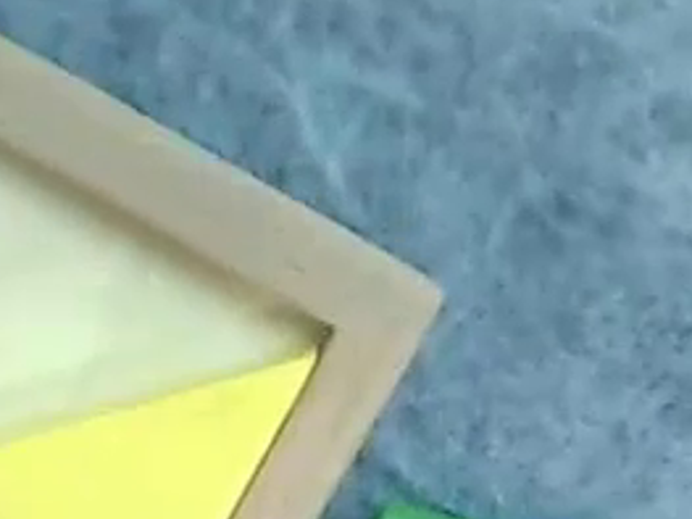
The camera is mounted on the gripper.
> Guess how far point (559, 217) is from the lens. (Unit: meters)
around 0.151 m
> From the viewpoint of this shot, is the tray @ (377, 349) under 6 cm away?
no
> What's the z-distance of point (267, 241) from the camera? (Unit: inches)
around 5.7 in
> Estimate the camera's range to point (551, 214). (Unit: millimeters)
around 151 mm
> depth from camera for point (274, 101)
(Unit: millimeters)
around 151 mm
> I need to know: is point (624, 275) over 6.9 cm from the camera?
yes
